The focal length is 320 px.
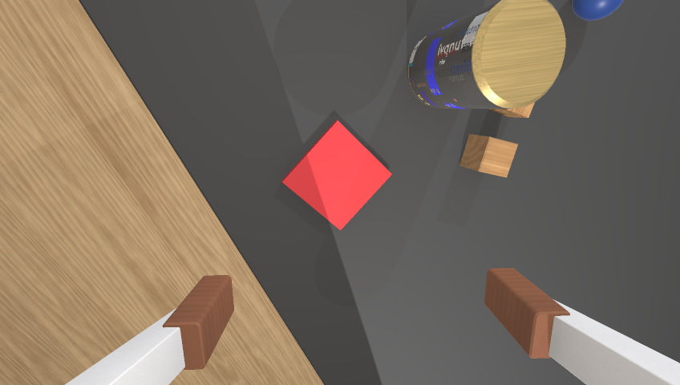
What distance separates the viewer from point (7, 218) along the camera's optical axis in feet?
3.32

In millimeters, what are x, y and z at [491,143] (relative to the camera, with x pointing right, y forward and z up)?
(150, 312, 49)

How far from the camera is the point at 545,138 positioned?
366mm

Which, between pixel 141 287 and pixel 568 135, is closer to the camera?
pixel 568 135

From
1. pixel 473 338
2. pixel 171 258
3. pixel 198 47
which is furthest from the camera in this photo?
pixel 171 258

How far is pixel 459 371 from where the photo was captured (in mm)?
432

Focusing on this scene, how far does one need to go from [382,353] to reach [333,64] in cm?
34.1

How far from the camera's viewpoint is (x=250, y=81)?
0.926 ft

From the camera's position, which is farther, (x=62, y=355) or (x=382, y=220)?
(x=62, y=355)

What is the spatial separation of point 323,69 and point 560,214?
34.4 centimetres

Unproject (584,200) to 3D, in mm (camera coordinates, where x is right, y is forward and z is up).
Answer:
(312, 403, -11)

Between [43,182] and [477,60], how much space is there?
4.309 ft

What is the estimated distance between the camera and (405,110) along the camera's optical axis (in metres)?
0.32

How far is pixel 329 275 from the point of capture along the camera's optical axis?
1.147 ft

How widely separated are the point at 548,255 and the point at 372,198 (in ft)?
0.86

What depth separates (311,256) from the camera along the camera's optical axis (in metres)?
0.34

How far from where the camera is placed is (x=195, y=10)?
25.9 cm
